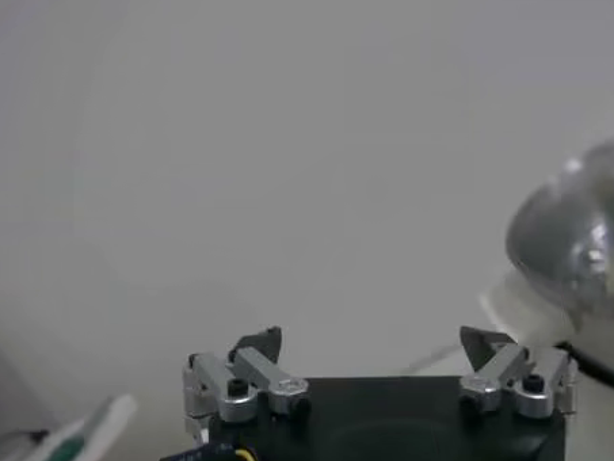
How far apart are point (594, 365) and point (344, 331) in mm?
412

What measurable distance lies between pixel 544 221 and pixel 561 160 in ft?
0.803

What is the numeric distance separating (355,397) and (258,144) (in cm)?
47.9

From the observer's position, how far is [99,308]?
68.9 cm

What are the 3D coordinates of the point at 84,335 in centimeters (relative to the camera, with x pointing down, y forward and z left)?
(15.8, 70.3, 33.4)

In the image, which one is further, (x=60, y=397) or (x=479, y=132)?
(x=60, y=397)

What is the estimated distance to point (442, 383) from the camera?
0.557ft

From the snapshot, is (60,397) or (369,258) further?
(60,397)

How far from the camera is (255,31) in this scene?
0.568 metres

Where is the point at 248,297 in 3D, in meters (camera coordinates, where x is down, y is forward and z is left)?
(0.097, 0.658, 0.083)

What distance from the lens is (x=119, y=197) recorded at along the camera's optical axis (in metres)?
0.642

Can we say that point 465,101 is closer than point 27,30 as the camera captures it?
Yes

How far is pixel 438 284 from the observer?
0.621 m

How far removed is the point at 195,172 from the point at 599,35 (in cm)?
54.8

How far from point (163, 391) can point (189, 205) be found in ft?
0.985

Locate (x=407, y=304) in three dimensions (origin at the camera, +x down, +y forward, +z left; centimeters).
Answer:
(10.6, 63.4, -14.6)

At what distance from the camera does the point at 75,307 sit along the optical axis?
693 millimetres

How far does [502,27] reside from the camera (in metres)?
0.529

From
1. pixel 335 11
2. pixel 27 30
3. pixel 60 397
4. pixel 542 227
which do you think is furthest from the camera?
pixel 60 397

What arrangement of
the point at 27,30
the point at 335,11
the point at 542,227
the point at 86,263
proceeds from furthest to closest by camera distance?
the point at 86,263
the point at 27,30
the point at 335,11
the point at 542,227

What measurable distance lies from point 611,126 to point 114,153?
0.661 m

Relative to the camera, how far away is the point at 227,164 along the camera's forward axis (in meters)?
0.613

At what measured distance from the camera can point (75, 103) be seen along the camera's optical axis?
0.618 m
